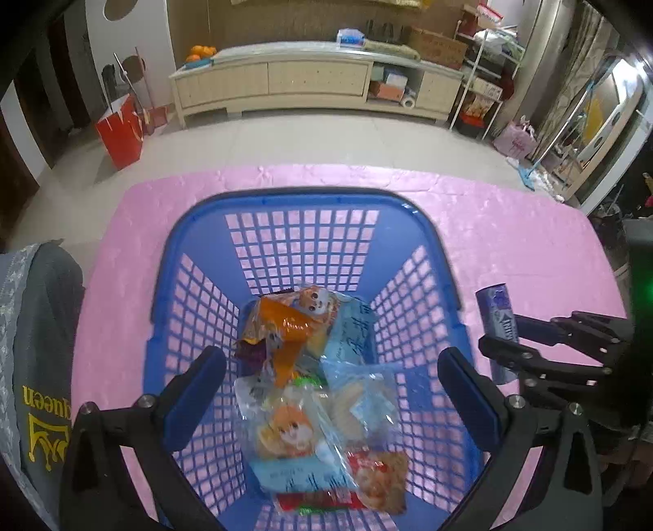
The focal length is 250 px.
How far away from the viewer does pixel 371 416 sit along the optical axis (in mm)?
161

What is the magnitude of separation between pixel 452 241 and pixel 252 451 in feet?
1.093

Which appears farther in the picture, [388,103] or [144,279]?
[388,103]

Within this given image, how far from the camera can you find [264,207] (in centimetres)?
16.6

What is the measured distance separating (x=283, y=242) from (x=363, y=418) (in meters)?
0.149

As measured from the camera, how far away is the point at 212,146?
3.433 ft

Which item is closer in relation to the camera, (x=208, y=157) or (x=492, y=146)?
(x=208, y=157)

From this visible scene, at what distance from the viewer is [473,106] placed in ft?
3.663

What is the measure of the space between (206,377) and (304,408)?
0.245 ft

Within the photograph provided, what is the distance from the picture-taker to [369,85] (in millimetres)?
1139

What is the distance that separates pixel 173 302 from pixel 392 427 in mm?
178

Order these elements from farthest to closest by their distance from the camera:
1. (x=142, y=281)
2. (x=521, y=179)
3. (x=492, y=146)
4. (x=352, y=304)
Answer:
(x=492, y=146) > (x=521, y=179) > (x=142, y=281) > (x=352, y=304)

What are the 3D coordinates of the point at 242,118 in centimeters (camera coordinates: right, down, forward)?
(-50.0, -88.6, 118.1)

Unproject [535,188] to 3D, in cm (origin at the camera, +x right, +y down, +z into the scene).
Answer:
(132.8, -54.1, 113.6)

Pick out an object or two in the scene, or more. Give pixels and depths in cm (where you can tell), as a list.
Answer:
- red bag (120, 131)
- pink tablecloth (509, 245): 32.4 cm
- blue mesh basket (285, 212)
- long cream cabinet (310, 85): 107.8 cm

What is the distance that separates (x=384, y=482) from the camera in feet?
0.467

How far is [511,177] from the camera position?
45.94 inches

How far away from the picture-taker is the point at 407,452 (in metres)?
0.153
